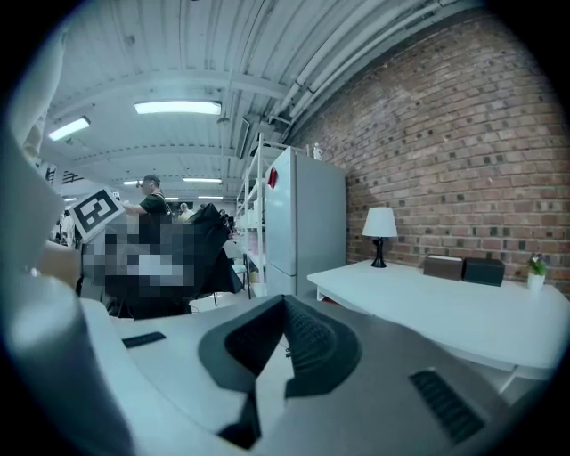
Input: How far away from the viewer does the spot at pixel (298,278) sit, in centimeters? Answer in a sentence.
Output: The spot at pixel (298,278) has a depth from the camera of 84.8 cm.
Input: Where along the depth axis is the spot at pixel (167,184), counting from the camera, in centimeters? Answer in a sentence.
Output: The camera sees the spot at pixel (167,184) at a depth of 375.4 cm.
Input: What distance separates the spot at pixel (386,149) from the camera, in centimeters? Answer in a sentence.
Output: From where the picture was taken, the spot at pixel (386,149) is about 74.7 cm away.
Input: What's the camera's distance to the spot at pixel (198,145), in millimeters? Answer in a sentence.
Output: The estimated depth of the spot at pixel (198,145) from the camera is 2545 mm.
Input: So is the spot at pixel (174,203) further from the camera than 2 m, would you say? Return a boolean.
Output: True
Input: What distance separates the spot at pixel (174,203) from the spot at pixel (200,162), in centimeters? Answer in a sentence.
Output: Going straight from the spot at pixel (174,203) to the spot at pixel (200,162) covers 219.0 cm.
